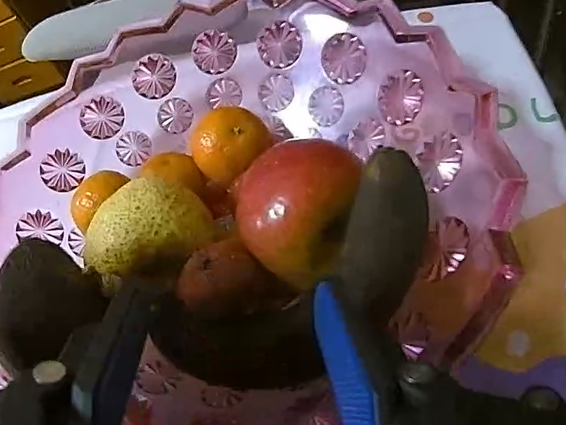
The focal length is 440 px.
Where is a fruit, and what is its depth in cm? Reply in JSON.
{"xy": [296, 194], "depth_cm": 17.2}
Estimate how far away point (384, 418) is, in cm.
6.7
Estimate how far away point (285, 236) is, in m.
0.17
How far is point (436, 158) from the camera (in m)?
0.19
